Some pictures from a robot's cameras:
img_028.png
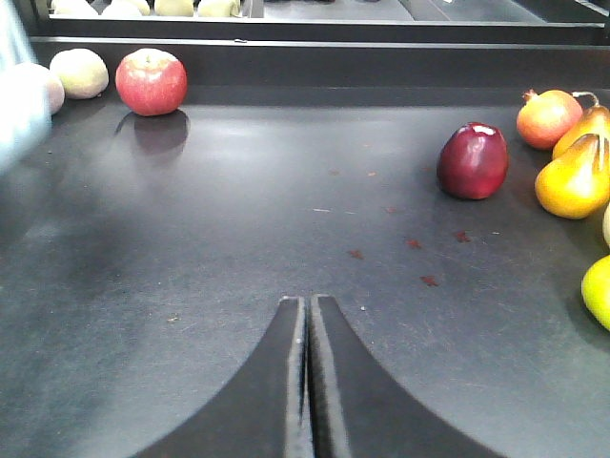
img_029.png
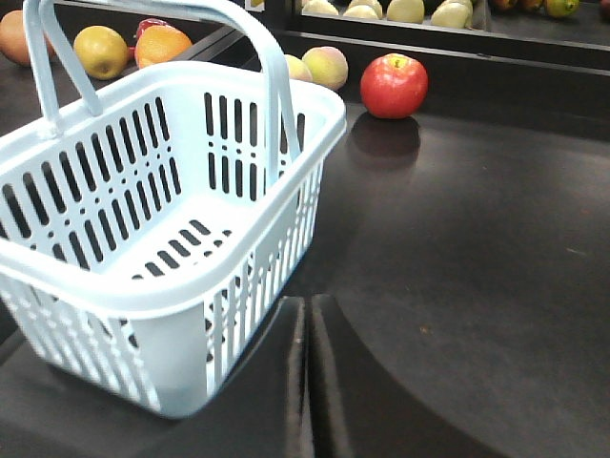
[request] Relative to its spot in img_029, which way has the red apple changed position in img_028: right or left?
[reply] Left.
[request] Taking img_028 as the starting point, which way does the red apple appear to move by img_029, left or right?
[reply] Right.
